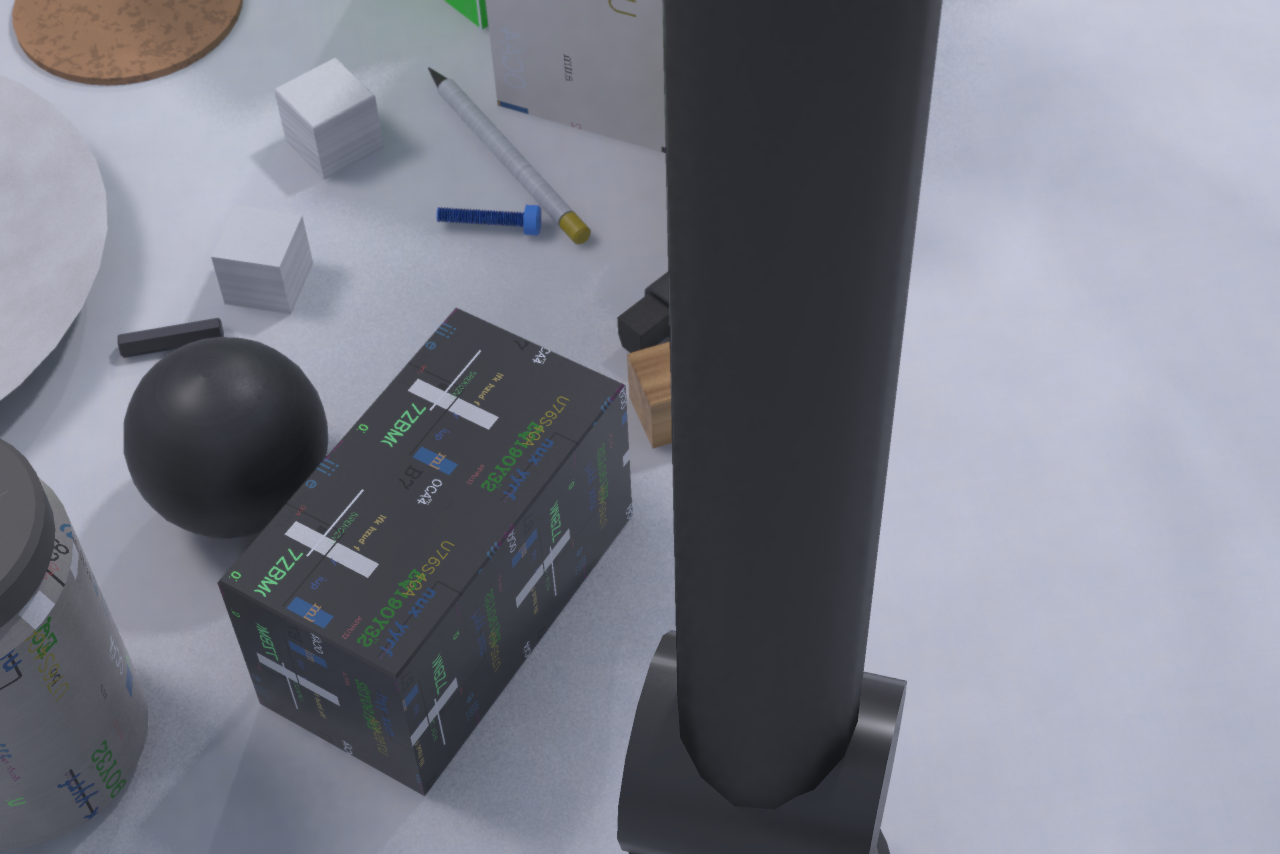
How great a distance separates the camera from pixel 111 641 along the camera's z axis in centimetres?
59.4

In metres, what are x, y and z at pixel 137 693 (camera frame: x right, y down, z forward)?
(-0.155, 0.082, 0.622)

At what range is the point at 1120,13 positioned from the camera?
2.731 feet

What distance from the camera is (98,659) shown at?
1.910ft

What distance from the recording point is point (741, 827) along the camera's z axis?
0.492m

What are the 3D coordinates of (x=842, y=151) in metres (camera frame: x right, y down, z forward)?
(0.032, -0.043, 0.318)

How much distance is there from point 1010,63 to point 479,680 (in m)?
0.359

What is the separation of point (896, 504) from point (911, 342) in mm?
72

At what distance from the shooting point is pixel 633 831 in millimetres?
503

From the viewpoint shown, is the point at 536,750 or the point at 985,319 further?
the point at 985,319

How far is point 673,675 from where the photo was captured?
50.2cm

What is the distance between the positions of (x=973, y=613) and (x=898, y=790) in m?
0.070

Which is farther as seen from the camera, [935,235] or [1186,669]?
[935,235]

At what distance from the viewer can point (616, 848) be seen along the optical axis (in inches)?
23.98

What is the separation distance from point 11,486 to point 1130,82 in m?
0.476

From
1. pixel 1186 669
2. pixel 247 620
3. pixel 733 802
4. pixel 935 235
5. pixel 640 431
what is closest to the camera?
pixel 733 802

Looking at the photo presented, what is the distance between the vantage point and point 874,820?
0.484 meters
